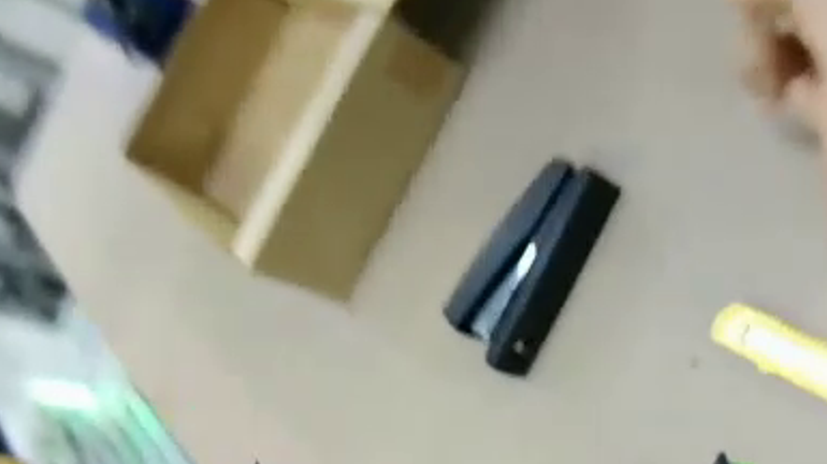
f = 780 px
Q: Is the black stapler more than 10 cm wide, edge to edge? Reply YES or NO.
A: NO
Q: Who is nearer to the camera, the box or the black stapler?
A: The black stapler is nearer.
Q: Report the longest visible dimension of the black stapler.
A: Probably 10.7 cm.
